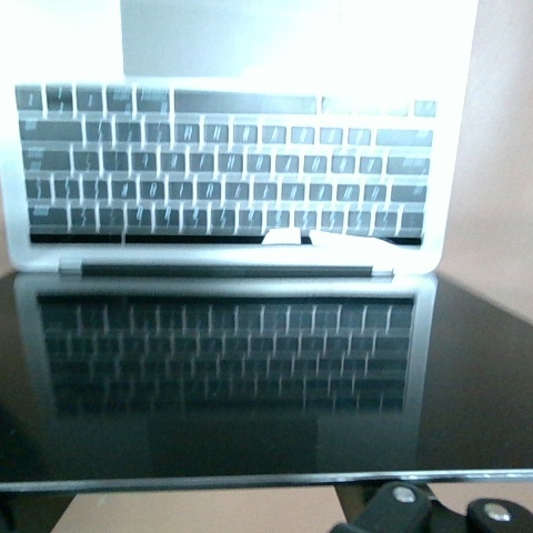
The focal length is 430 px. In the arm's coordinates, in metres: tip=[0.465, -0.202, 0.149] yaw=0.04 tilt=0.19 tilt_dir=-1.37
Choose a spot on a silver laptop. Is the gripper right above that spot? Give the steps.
Silver laptop: pixel (173, 132)
Spot straight below the gripper: (214, 301)
Offset right in the picture ≈ -0.022 m
Offset up in the picture ≈ 0.116 m
Picture right, in the arm's axes = (cos(yaw), sin(yaw)) = (cos(0.04), sin(0.04)) = (0.999, 0.040)
Picture up, in the arm's axes = (-sin(yaw), cos(yaw)) = (-0.040, 0.999)
Move = offset right * picture right + offset up * picture up = -0.022 * (0.999, 0.040) + 0.116 * (-0.040, 0.999) = (-0.027, 0.115) m
New position = tip + move = (0.465, -0.202) + (-0.027, 0.115) = (0.438, -0.087) m
Distance to move = sqrt((-0.027)^2 + 0.115^2) = 0.118 m
Lined up (within 0.02 m)? 0.118 >= 0.02, so no
